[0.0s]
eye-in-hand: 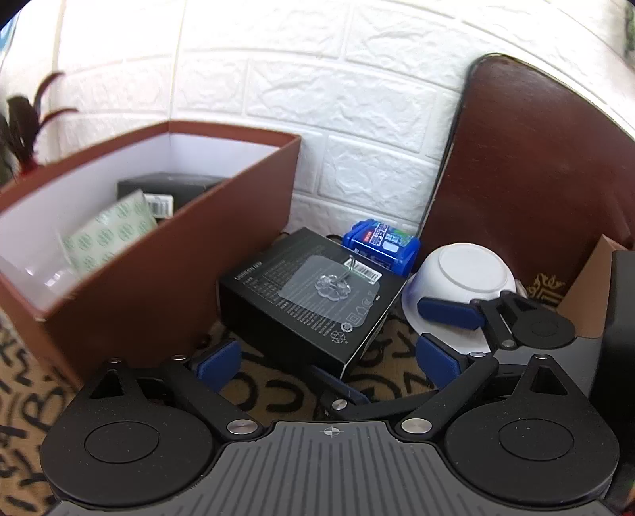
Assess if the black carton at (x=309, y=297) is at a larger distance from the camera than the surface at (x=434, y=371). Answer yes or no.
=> yes
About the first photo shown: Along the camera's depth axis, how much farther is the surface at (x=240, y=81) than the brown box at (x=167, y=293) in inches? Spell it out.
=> five inches
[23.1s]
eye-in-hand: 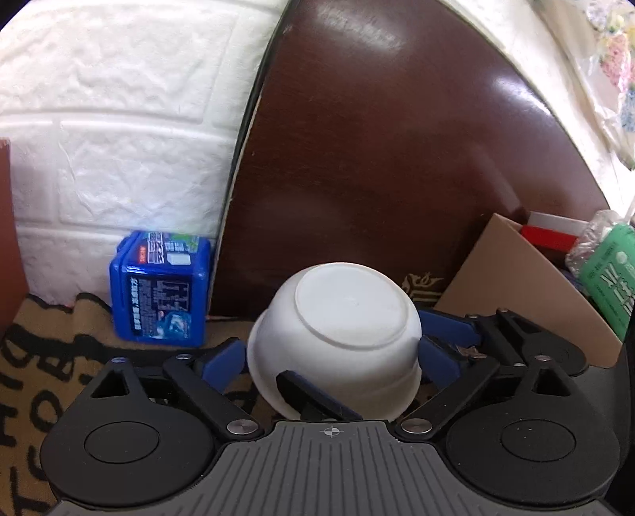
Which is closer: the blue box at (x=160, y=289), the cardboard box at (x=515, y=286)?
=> the blue box
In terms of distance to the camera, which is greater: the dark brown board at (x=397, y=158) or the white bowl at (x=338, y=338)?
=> the dark brown board
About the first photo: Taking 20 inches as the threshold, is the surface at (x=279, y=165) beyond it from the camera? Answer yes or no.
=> no
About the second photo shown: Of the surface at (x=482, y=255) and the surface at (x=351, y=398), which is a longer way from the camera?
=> the surface at (x=482, y=255)
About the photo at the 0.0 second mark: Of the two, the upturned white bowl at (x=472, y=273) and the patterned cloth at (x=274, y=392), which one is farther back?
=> the upturned white bowl
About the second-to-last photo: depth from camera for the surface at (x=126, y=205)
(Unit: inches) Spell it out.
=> eight inches
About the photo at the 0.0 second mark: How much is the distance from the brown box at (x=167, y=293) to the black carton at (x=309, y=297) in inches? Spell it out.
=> three inches
